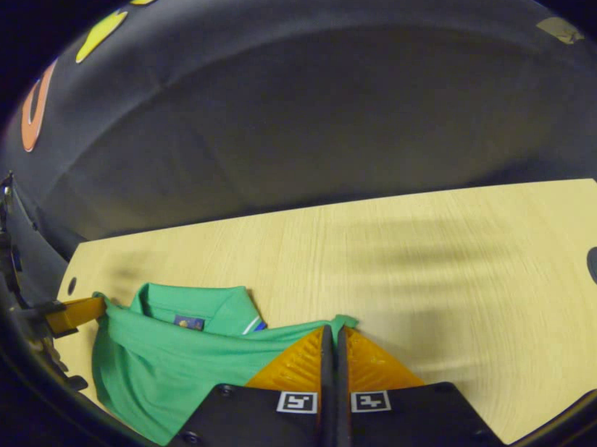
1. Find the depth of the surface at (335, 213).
Approx. 225 millimeters
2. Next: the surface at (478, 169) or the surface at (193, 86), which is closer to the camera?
The surface at (193, 86)
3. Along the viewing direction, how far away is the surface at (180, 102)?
Approx. 167 millimeters
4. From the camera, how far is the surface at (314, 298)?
Approx. 166 millimeters
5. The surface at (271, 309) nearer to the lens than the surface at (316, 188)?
Yep
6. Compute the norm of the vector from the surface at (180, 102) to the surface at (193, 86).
Approx. 23 millimeters
